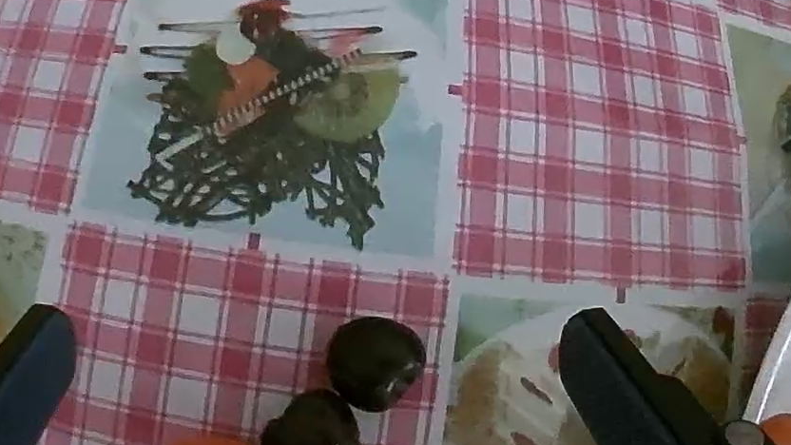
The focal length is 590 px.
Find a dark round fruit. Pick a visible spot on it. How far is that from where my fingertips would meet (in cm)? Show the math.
Where the fingertips would meet: at (311, 289), depth ≈ 13.1 cm
Dark round fruit: at (374, 355), depth ≈ 14.8 cm
Forward = object depth - fingertip depth = 14.8 - 13.1 = 1.7 cm
Right of the fingertips ≈ 1.7 cm
Down from the fingertips ≈ 2.3 cm
Distance = sqrt(forward^2 + right^2 + down^2) = sqrt(1.7^2 + 1.7^2 + 2.3^2) = 3.3 cm
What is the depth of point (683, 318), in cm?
16.8
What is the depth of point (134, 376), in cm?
16.1
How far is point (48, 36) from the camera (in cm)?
19.8
